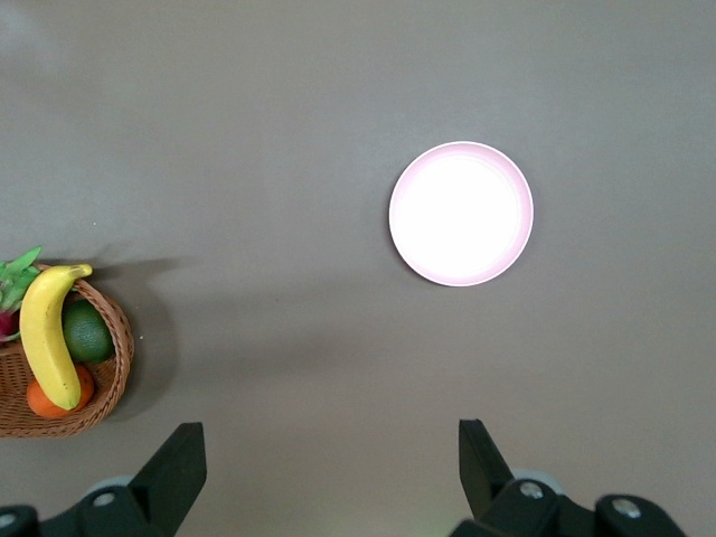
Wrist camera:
Is distance camera to the spot at (413,364) smaller than 0.3 m? True or false? -> False
What's the camera's distance to the spot at (614,370)? (in m) -> 0.634 m
What distance separates the spot at (341,515) from the camera? (in m) -> 0.676 m
